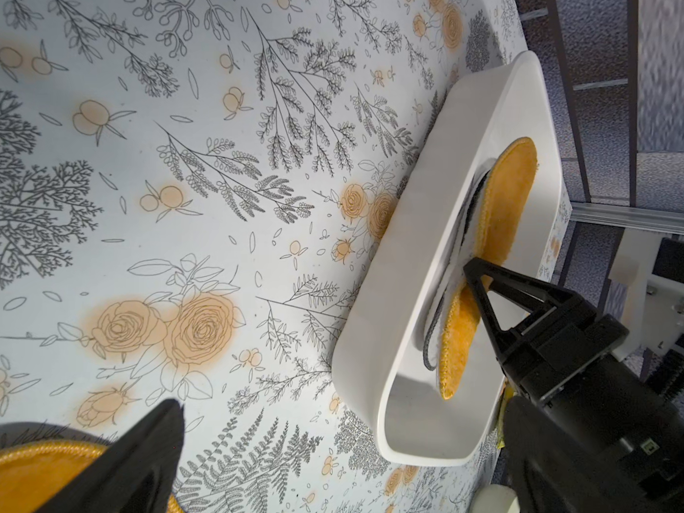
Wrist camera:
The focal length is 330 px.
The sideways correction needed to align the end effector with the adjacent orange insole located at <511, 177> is 16.1 cm right.
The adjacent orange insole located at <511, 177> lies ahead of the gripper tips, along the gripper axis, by 22.9 cm.
